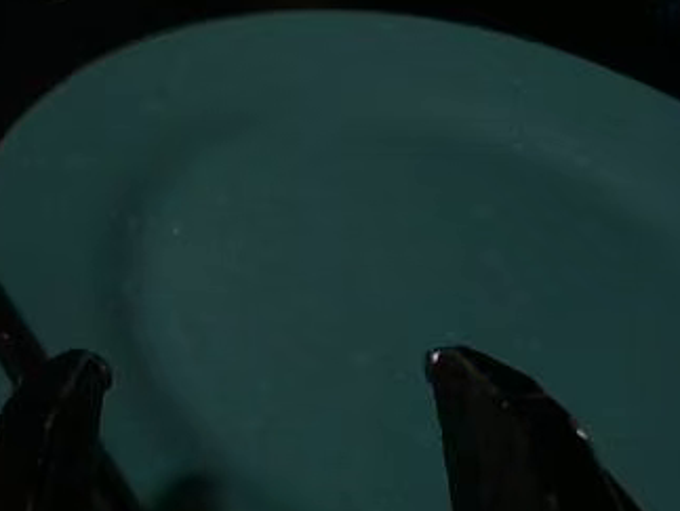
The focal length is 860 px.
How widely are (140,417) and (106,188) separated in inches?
2.46

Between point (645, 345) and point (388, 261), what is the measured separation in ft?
0.196

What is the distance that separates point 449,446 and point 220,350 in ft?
0.244

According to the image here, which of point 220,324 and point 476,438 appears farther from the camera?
point 220,324

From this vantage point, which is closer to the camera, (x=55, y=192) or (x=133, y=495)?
(x=133, y=495)

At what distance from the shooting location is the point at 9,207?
167mm

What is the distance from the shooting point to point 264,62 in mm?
242

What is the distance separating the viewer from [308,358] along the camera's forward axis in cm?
17.4

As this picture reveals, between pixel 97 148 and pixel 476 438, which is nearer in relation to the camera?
pixel 476 438

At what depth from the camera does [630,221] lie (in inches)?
9.37

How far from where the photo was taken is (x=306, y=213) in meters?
0.210

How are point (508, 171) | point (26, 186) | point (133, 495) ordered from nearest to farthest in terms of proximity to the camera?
point (133, 495) → point (26, 186) → point (508, 171)

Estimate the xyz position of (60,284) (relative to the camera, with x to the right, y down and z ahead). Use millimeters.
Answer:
(-55, 6, 161)

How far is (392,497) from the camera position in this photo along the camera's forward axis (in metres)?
0.153

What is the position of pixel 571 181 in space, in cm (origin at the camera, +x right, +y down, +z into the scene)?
(6.2, -2.0, 24.7)

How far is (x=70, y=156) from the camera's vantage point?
7.35 inches

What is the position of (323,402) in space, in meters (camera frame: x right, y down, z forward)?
(-0.004, 0.028, 0.166)

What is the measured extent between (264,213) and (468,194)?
5.8cm

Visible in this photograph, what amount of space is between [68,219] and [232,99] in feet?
0.233

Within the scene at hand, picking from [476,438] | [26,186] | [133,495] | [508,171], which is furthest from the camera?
[508,171]

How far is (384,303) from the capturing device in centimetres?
19.2

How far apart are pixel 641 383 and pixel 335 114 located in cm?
10.6

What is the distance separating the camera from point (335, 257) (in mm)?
200
